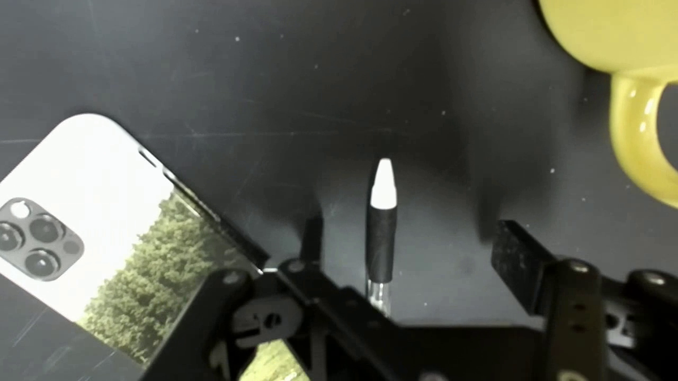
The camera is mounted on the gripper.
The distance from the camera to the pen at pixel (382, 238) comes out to 16.0cm.
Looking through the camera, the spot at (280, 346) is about 17.5cm away.
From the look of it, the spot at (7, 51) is 13.1cm from the camera.
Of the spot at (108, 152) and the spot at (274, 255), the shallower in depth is the spot at (108, 152).
